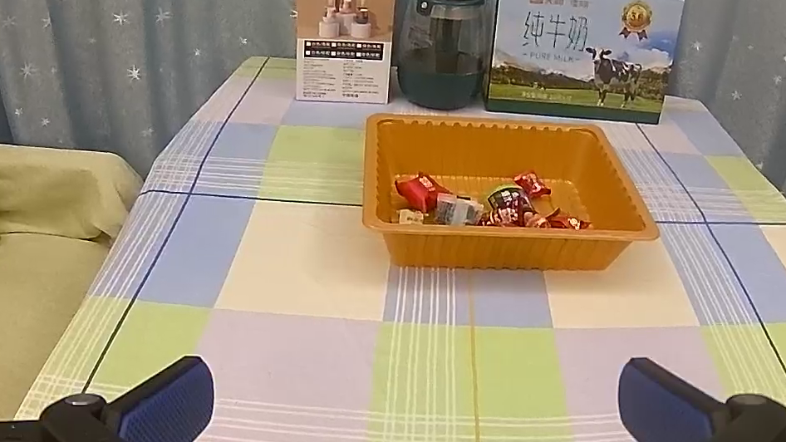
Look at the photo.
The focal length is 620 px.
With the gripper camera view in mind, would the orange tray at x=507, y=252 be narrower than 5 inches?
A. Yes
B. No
B

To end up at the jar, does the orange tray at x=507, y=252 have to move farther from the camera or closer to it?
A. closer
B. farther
B

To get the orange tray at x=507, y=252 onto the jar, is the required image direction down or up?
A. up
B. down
A

